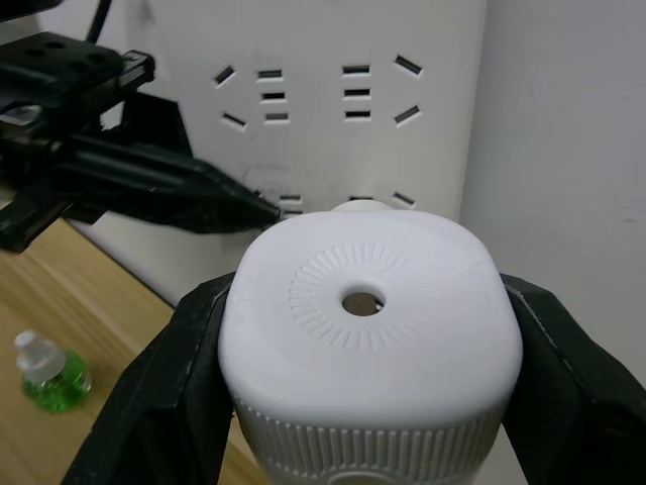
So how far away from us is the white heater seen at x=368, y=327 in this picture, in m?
0.071 m or so.
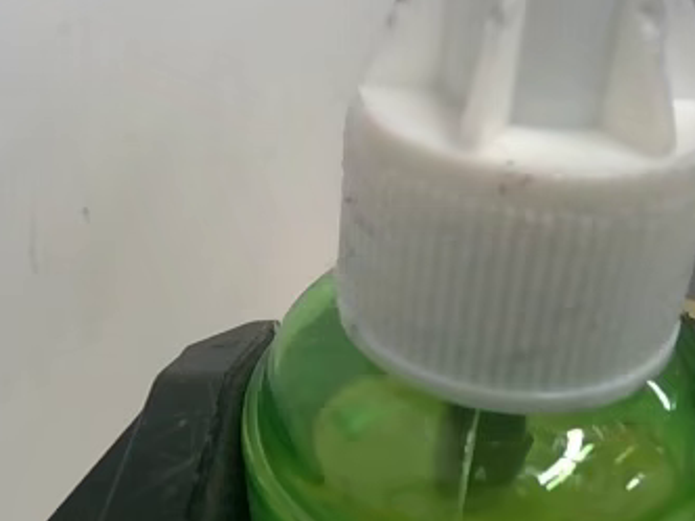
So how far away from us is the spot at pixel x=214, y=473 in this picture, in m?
0.066 m or so.
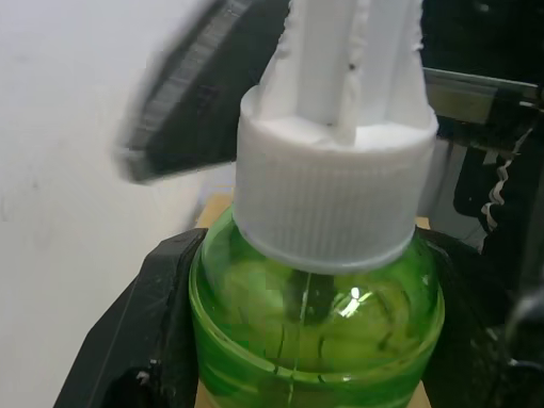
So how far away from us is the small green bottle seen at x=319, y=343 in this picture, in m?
0.062 m or so.
